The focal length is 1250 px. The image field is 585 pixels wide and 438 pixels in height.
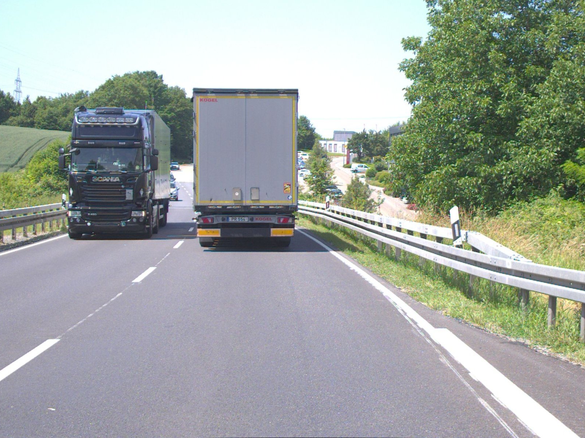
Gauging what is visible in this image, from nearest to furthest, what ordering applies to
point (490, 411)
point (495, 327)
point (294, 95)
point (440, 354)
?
point (490, 411) → point (440, 354) → point (495, 327) → point (294, 95)

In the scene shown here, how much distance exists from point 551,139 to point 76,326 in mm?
32500

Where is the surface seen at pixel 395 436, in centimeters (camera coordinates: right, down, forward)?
(66, 140, 808)

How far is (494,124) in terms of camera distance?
161 feet

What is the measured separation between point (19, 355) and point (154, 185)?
88.7 ft

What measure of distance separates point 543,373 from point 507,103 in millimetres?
35534

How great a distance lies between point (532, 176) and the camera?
144 feet

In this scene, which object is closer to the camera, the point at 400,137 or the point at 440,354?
the point at 440,354

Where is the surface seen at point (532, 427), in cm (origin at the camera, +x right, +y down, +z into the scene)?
(162, 140, 845)

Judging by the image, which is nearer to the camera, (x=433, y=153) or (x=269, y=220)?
(x=269, y=220)

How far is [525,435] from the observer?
26.6ft

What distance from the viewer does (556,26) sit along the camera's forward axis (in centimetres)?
4619

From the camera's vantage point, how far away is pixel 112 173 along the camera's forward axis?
38.5 metres

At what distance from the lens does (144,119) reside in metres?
38.5

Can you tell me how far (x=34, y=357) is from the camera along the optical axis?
1175 centimetres

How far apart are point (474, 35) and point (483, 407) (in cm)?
3749

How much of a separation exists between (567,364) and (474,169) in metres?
36.1

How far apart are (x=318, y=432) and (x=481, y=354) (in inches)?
166

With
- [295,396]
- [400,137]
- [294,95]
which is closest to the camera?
[295,396]

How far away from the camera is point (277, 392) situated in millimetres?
9783

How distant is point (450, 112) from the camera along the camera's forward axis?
154 ft

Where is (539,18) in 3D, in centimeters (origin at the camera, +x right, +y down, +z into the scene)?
(921, -744, 4664)

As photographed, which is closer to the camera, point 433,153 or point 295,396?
point 295,396
